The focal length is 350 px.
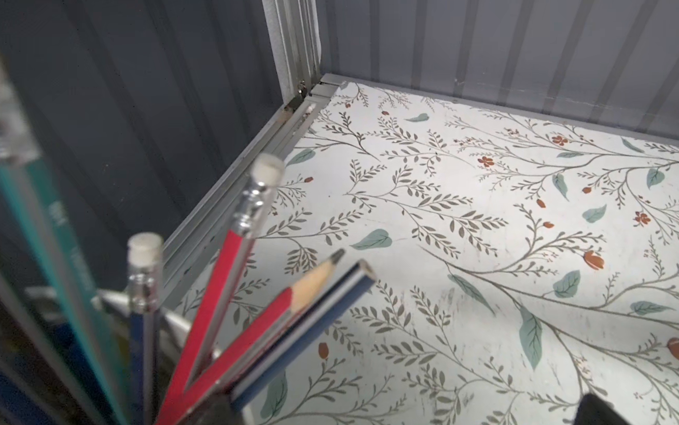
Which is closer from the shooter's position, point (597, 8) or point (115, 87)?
point (115, 87)

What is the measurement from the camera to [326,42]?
47.1cm

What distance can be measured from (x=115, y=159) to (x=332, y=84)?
0.252 meters

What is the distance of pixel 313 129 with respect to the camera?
14.78 inches

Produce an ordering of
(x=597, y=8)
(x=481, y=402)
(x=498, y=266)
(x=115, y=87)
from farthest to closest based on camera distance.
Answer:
(x=597, y=8) > (x=115, y=87) > (x=498, y=266) > (x=481, y=402)

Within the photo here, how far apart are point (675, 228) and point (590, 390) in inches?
6.77

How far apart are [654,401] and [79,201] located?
0.394m

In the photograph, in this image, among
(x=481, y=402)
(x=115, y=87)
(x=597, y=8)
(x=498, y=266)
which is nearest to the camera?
(x=481, y=402)

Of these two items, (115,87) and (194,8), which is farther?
(194,8)

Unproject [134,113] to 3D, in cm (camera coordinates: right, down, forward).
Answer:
(-15.4, -7.1, 30.2)

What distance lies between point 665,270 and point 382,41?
1.222 ft

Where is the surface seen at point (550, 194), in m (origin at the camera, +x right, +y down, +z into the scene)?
(0.192, -0.016, 0.288)

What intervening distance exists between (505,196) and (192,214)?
29.4 centimetres

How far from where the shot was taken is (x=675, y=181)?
28.3 centimetres

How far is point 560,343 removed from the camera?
20.5 cm

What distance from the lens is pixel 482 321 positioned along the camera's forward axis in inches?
8.71

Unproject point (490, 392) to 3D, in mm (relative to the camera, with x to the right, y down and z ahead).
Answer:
(90, 100, 194)

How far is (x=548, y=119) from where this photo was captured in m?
0.359

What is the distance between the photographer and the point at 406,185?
0.310 meters

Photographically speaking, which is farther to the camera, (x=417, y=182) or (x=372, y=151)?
(x=372, y=151)

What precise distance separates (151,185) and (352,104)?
0.209 meters

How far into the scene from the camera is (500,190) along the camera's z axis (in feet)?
0.971

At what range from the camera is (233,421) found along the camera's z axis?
0.087 m
